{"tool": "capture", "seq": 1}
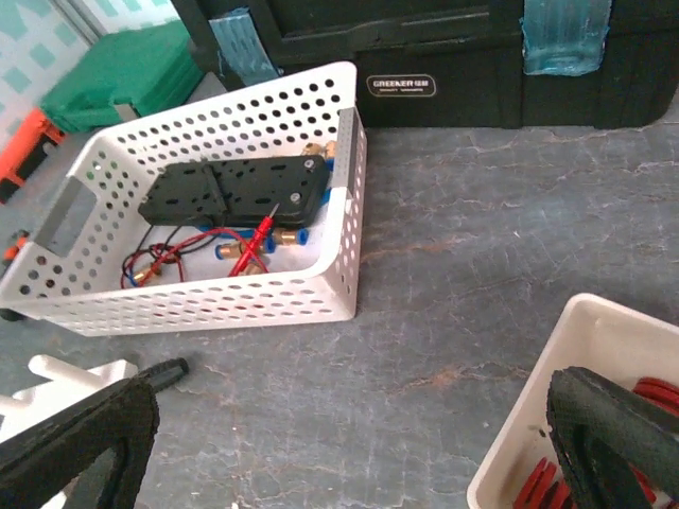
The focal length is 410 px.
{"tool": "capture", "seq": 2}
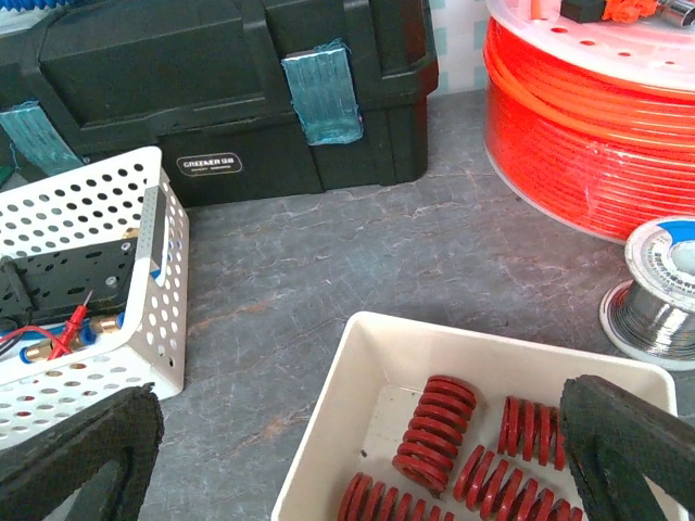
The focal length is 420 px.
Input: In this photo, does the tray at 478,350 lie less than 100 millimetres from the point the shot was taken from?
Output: no
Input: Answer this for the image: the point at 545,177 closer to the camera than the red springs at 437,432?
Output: no
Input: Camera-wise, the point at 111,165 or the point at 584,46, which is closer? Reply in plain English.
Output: Going with the point at 584,46.
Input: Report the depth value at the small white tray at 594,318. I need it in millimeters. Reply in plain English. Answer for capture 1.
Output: The depth is 189 millimetres.
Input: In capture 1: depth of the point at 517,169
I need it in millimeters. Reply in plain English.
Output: It's 324 millimetres away.
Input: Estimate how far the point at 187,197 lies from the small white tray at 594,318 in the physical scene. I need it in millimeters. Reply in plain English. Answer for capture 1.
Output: Close to 350 millimetres.
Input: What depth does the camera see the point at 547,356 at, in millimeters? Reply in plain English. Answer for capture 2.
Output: 192 millimetres, roughly.
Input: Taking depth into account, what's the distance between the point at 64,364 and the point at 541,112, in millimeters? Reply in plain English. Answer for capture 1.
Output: Estimated: 424 millimetres.
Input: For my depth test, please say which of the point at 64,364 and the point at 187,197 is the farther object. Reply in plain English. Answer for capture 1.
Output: The point at 187,197 is farther.
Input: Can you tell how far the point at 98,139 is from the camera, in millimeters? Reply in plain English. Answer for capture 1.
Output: The point at 98,139 sits about 422 millimetres away.
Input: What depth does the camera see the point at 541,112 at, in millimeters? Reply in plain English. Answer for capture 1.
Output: I'd estimate 324 millimetres.
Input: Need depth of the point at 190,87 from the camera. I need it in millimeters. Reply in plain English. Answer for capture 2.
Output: Around 318 millimetres.
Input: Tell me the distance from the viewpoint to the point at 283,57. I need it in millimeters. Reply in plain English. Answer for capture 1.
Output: I'd say 347 millimetres.
